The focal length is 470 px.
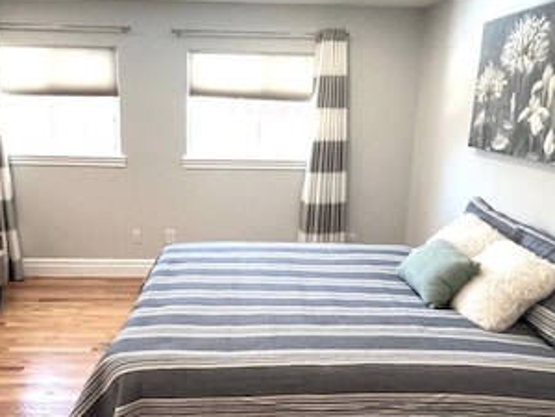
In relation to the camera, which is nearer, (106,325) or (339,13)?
(106,325)

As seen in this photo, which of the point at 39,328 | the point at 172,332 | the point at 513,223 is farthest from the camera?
the point at 39,328

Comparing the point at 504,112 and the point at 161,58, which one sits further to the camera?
the point at 161,58

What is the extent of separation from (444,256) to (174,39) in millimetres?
2736

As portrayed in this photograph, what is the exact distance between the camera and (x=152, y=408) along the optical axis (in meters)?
1.60

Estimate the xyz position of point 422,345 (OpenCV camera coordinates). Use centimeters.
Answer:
(54, 51, 180)

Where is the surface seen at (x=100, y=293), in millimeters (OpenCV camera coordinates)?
(-1436, 676, 3763)

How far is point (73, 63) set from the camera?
12.5 feet

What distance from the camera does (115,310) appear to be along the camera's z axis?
3464 millimetres

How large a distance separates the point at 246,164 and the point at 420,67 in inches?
65.6

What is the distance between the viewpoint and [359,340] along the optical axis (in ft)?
6.00

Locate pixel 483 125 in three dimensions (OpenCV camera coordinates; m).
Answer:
(1.21, -0.50, 2.83)

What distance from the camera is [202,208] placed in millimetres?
4142

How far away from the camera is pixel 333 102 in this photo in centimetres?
389

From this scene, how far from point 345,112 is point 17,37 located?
273 centimetres

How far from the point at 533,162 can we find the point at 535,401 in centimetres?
122

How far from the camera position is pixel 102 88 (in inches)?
152

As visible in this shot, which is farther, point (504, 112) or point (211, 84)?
point (211, 84)

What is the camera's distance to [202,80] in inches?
155

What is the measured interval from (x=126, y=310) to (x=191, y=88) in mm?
1873

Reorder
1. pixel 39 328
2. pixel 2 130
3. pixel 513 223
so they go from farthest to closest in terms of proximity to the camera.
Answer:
1. pixel 2 130
2. pixel 39 328
3. pixel 513 223

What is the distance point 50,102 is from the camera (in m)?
3.93

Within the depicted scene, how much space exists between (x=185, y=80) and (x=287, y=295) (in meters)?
2.36
